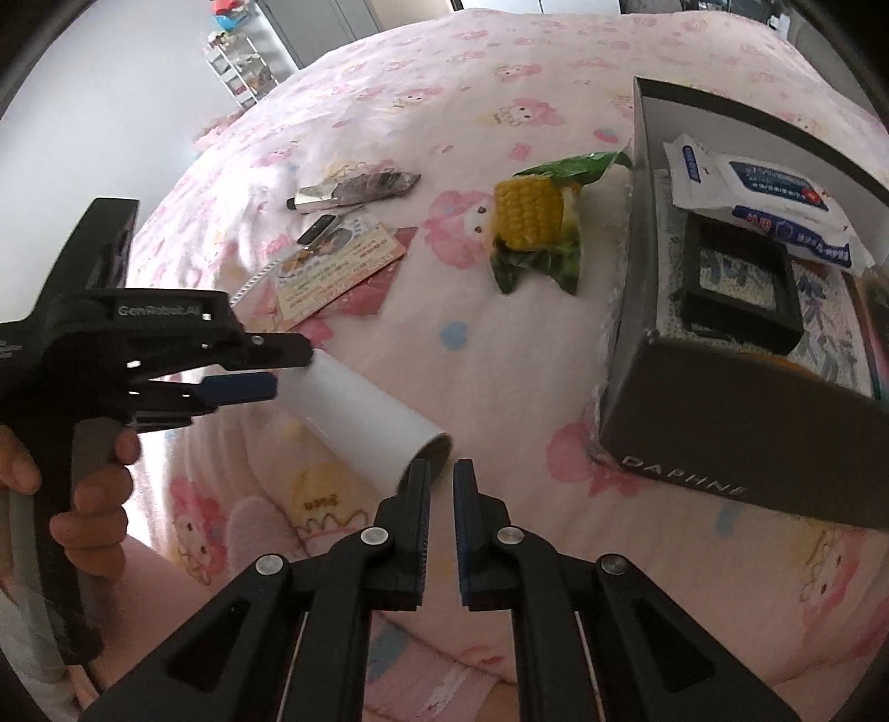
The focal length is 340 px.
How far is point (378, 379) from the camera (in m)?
0.196
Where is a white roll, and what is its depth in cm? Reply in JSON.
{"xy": [371, 432], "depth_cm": 15.1}
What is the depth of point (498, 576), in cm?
6.9
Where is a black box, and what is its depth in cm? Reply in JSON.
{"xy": [723, 420], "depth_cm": 7.4}
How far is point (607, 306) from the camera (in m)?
0.178
